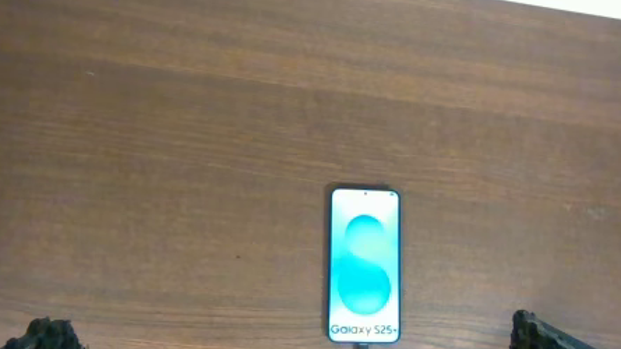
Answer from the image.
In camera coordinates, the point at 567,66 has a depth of 57 centimeters.
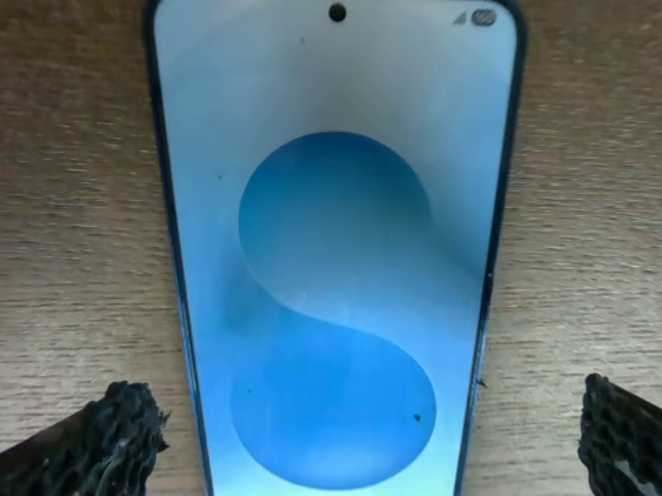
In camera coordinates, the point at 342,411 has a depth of 12 centimeters.
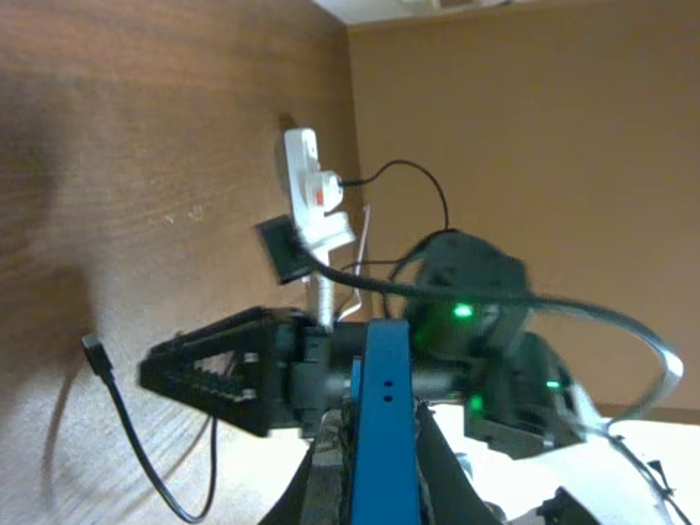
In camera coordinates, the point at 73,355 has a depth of 30 centimeters.
